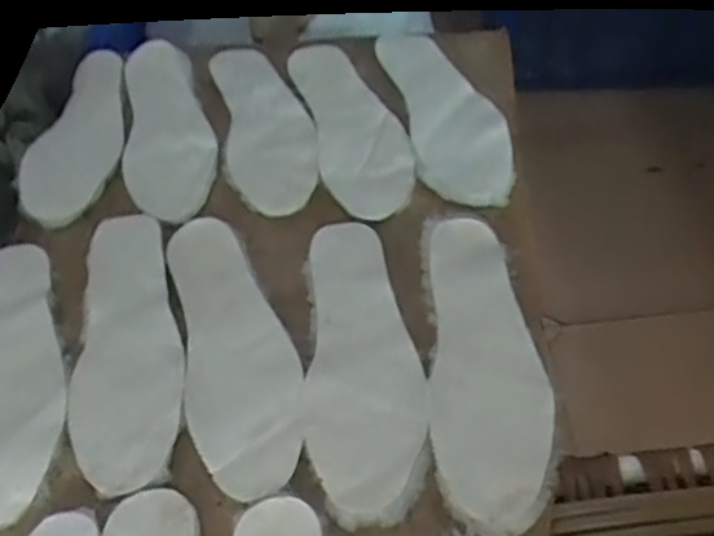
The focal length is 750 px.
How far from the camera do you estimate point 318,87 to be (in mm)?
755

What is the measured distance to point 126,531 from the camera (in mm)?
509

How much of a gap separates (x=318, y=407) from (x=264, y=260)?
0.496ft

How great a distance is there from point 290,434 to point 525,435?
16.7 cm

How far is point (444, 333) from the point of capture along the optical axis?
0.579m

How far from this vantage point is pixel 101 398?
57.5cm

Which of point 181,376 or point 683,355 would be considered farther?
point 683,355

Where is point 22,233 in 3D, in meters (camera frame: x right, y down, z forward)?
(-0.307, -0.031, 0.688)

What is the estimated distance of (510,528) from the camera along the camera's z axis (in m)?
0.501

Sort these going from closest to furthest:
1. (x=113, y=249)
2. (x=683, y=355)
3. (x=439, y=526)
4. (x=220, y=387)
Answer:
(x=439, y=526) < (x=220, y=387) < (x=113, y=249) < (x=683, y=355)

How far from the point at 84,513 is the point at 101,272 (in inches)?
8.22

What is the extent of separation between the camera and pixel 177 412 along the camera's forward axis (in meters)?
0.560

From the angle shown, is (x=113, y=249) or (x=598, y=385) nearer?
(x=113, y=249)

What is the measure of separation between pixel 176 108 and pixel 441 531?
0.482 m

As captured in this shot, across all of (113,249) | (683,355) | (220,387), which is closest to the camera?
(220,387)

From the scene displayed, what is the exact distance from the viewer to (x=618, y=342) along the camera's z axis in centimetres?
127.3

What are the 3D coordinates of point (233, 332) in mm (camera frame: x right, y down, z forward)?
(-99, 51, 601)

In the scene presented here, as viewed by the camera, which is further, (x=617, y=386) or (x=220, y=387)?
(x=617, y=386)

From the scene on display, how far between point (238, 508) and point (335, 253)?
219 millimetres

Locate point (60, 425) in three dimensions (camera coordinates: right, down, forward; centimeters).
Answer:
(-22.1, 11.7, 55.9)

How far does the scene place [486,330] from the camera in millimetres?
579

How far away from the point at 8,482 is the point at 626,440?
1132 millimetres

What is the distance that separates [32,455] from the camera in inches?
21.48
